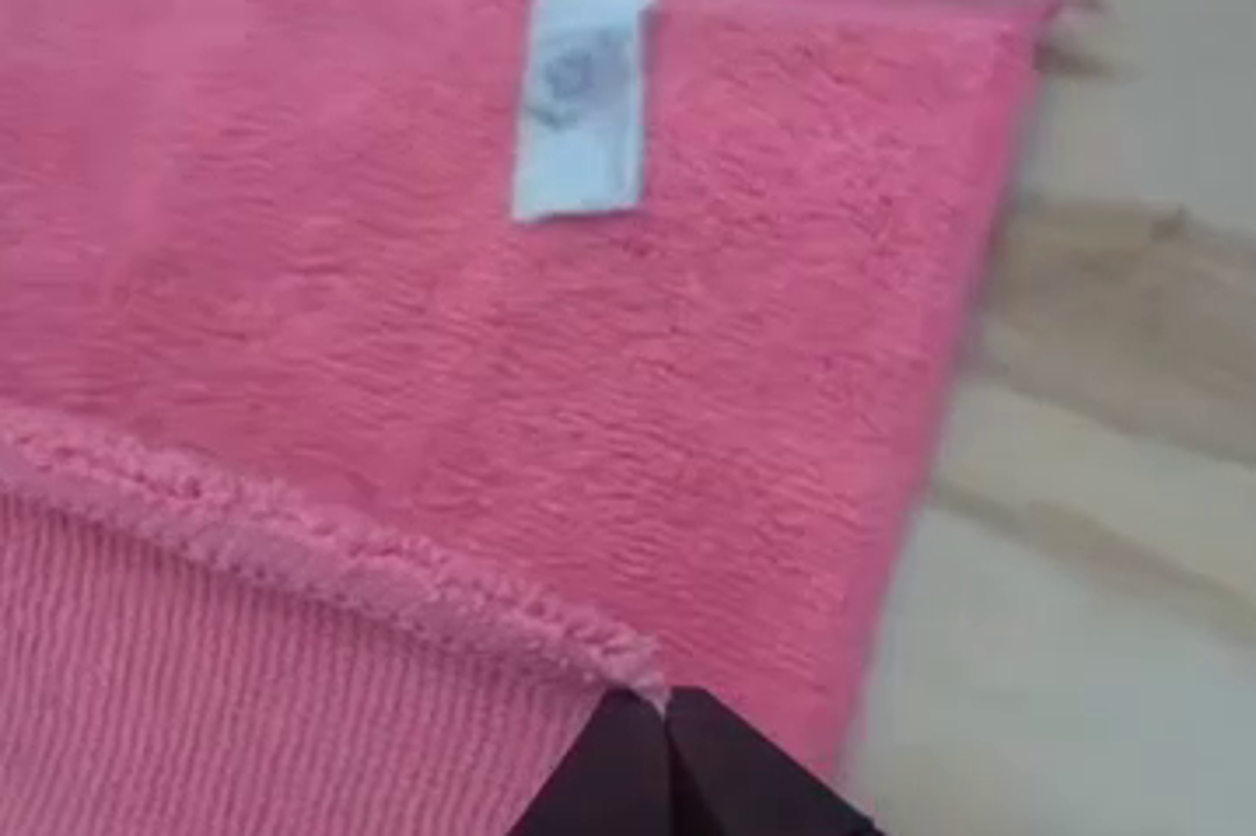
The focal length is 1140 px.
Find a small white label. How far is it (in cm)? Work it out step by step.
Location: (582, 43)
Endpoints: (521, 101), (643, 108)
Size in pixels = √((643 - 521)² + (108 - 101)²) = 122 px
Actual size ≈ 2.0 cm
Depth = focal length · actual size / size in pixels = 1140 · 2.0 / 122 = 18.7 cm
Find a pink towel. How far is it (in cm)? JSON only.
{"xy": [264, 547], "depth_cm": 15.9}
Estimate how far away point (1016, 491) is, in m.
0.15
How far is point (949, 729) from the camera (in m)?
0.15
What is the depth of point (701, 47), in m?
0.18
